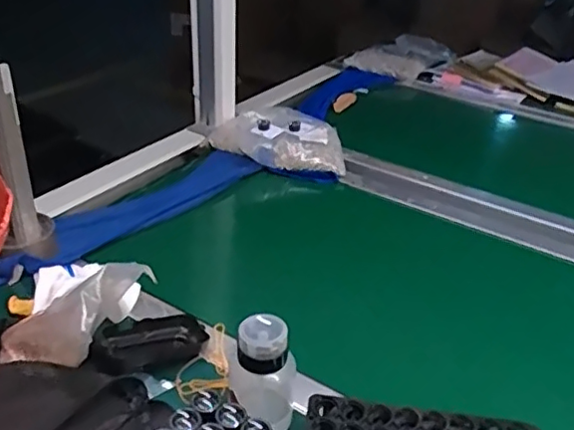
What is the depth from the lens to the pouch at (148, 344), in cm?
62.9
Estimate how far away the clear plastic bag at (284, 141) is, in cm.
107.3
